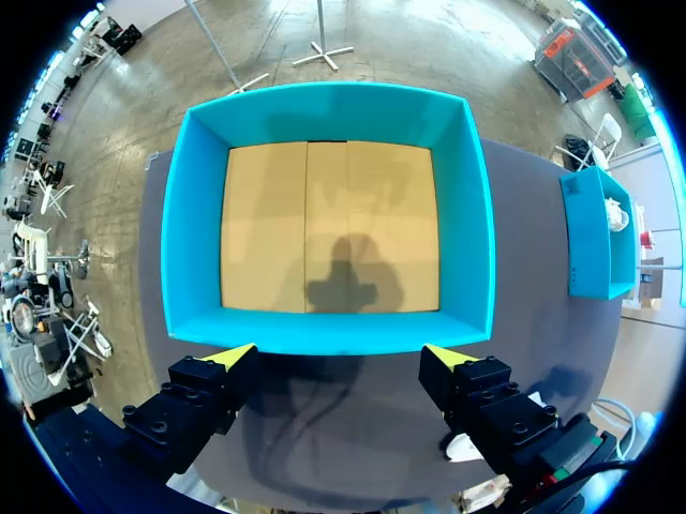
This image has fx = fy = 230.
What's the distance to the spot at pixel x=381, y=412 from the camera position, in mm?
343 millimetres.

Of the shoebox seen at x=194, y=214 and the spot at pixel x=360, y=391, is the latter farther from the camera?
Yes.

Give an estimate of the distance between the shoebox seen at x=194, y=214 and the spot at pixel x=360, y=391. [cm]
38.0 centimetres.

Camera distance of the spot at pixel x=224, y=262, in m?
0.335 metres.

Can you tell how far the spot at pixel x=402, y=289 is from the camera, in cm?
33.7 centimetres.

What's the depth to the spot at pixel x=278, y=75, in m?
1.104 metres.

